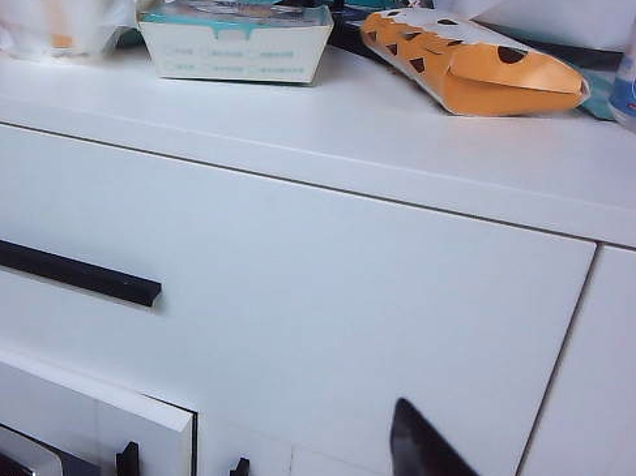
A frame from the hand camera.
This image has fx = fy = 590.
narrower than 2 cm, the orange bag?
No
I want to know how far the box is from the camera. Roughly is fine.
37 cm
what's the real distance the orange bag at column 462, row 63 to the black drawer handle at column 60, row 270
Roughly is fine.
27 cm
